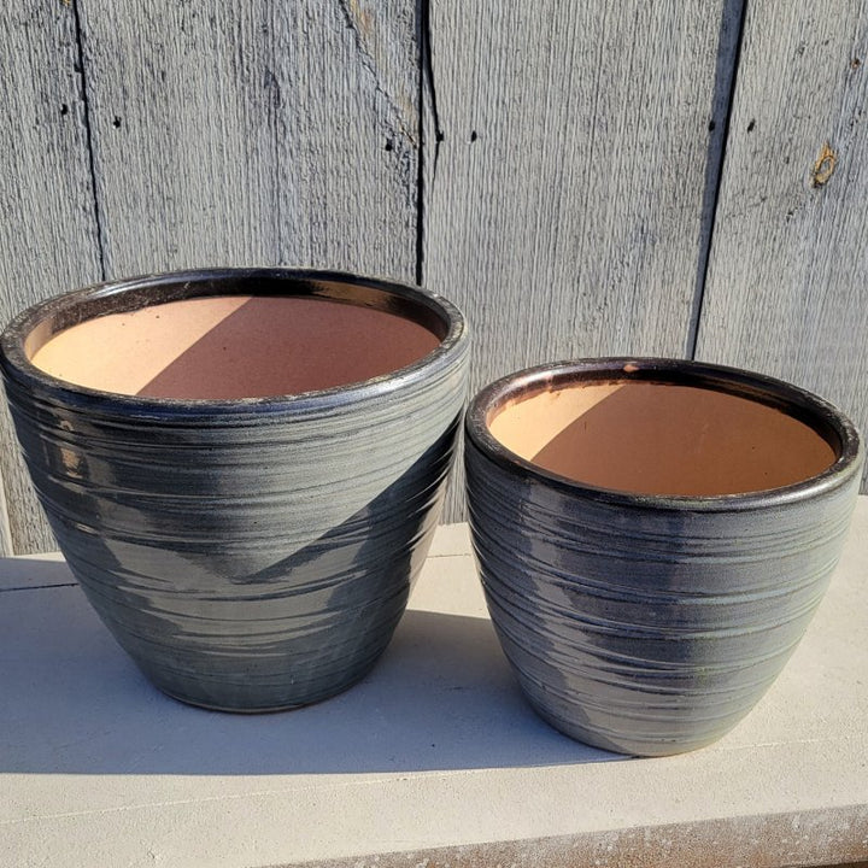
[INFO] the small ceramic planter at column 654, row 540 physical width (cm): 24.0
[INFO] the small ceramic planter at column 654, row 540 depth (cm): 94.0
